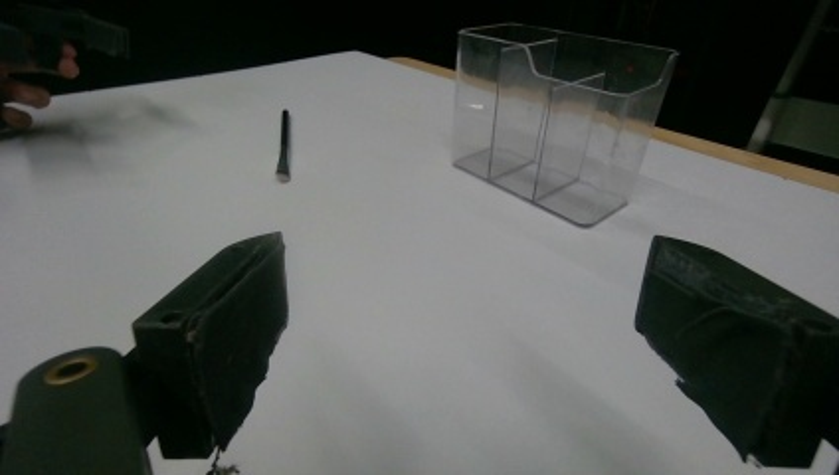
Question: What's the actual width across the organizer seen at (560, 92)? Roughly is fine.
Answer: Roughly 0.13 metres.

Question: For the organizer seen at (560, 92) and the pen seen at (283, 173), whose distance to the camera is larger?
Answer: The pen.

